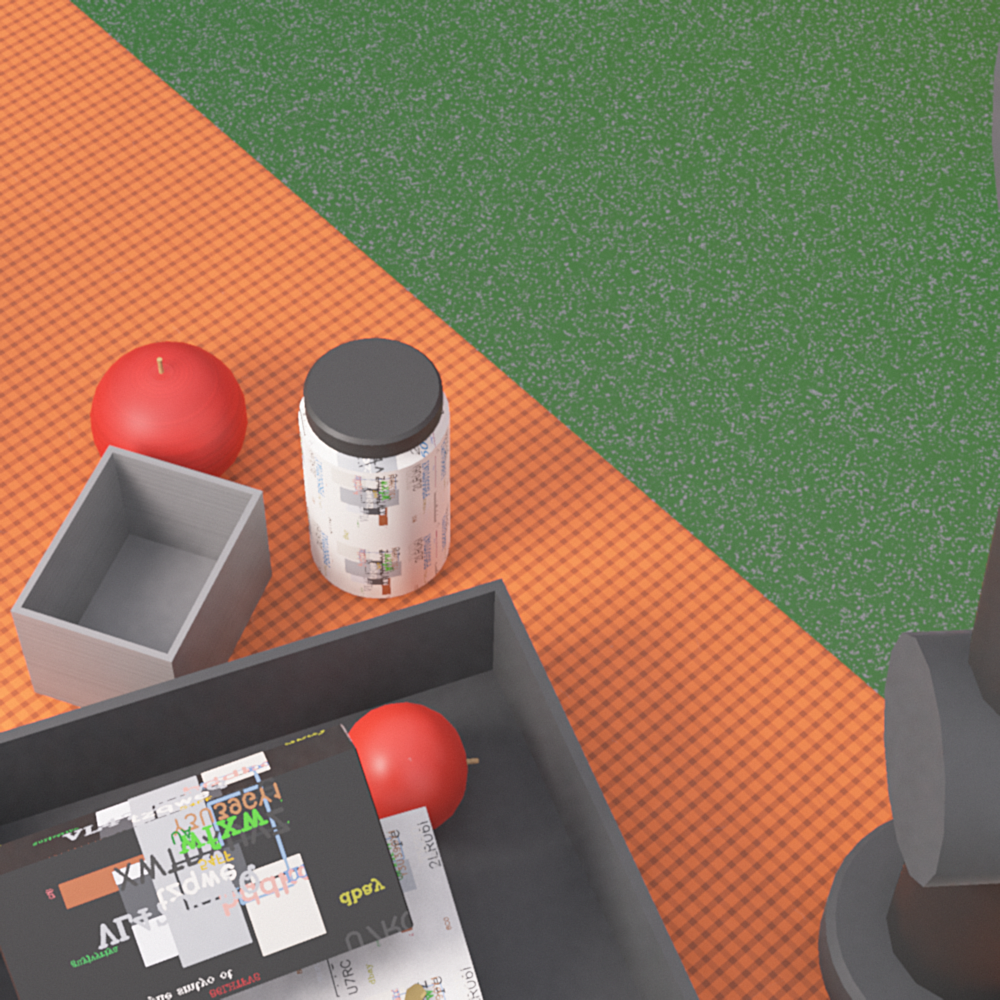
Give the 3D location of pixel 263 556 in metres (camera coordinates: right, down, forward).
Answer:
(-0.123, 0.030, 1.130)

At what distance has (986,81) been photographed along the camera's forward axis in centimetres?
266.7

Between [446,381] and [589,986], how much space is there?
378 mm

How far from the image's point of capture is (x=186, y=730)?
1055mm

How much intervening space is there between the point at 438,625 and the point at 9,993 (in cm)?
26.6

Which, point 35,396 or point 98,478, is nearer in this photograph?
point 98,478

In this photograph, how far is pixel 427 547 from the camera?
3.682ft

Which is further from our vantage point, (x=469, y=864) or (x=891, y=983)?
(x=469, y=864)

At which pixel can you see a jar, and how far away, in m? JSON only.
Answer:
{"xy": [376, 467], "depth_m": 1.054}

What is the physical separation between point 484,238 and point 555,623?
55.22 inches

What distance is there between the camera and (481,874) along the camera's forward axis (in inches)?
41.26

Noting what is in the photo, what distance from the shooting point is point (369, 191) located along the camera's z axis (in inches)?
99.82

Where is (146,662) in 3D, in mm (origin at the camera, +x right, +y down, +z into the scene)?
(-170, 78, 1042)

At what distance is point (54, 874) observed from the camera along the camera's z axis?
89.9 centimetres

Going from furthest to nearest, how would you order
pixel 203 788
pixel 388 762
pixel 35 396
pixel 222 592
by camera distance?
pixel 35 396 → pixel 222 592 → pixel 388 762 → pixel 203 788

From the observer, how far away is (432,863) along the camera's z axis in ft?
3.23

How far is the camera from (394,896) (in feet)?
3.07

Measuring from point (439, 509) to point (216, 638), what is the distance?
13.1 cm
